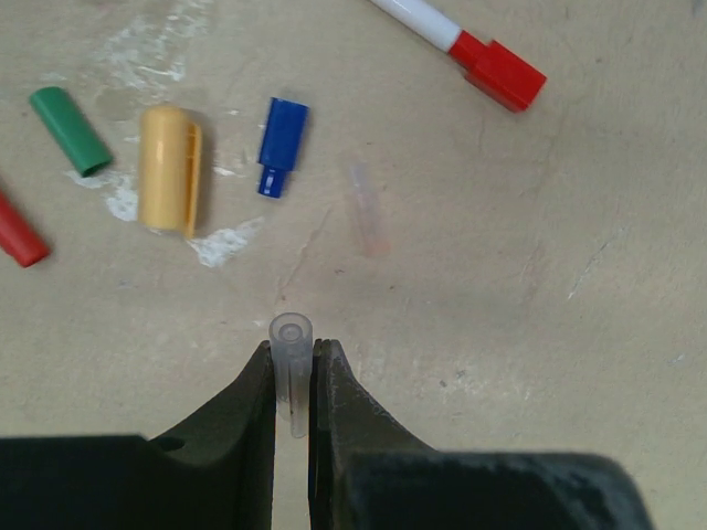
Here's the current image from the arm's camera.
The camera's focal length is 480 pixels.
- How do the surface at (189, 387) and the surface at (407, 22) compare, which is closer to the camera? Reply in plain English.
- The surface at (407, 22), it seems.
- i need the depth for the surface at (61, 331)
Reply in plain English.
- It's roughly 18.2 cm from the lens.
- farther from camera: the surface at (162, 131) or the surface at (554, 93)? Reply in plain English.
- The surface at (554, 93).
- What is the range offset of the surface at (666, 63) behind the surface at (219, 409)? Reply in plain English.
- Roughly 8.7 cm.
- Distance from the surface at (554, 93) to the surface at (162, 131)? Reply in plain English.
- It comes to 13.7 cm.
